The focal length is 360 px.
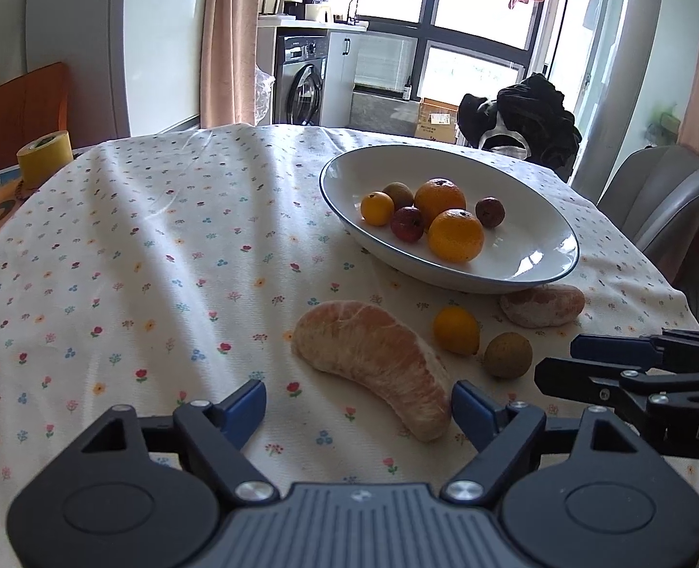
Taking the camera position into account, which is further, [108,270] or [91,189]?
[91,189]

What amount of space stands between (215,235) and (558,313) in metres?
0.246

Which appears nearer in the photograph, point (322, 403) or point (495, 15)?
point (322, 403)

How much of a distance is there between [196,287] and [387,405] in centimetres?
13.3

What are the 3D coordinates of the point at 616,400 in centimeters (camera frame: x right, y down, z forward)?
(10.6, 4.5, 10.8)

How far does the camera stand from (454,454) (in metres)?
0.145

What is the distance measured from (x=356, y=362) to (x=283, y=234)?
11.6 cm

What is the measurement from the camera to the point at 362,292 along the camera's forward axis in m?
0.221

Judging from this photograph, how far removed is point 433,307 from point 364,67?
2829 mm

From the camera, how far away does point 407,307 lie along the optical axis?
214 millimetres

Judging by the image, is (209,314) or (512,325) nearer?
(209,314)

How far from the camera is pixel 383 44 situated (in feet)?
7.619

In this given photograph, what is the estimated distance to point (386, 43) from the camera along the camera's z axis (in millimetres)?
2312

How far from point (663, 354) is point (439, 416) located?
0.417 ft

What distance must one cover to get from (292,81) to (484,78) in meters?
1.614

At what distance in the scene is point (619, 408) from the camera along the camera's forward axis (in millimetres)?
105

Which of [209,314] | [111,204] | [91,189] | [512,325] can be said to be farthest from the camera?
[91,189]

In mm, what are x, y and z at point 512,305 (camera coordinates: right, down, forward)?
(104, 13, 213)

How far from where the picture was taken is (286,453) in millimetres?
138

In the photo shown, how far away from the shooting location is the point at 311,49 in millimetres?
1570

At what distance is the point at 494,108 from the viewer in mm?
1052

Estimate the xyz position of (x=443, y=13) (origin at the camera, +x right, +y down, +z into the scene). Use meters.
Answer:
(0.668, -2.001, 2.014)

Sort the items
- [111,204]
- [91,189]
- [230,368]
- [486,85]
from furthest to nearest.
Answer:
[486,85]
[91,189]
[111,204]
[230,368]
